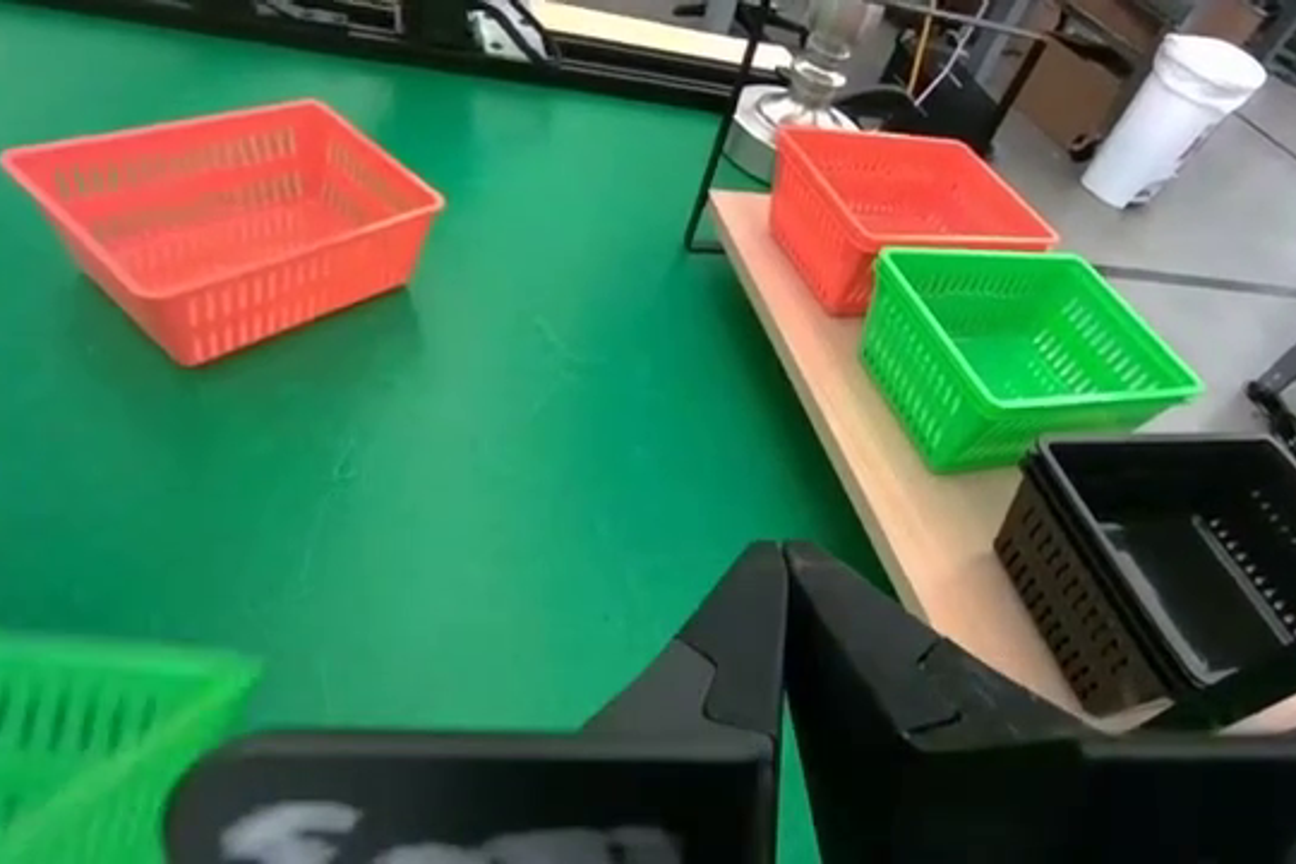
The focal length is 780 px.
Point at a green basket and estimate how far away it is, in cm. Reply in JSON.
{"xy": [1016, 356], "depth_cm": 46.5}
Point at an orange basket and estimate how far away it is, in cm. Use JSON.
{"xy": [243, 217], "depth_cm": 42.9}
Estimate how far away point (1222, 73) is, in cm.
256.0
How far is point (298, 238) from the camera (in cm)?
43.1
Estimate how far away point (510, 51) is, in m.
0.621
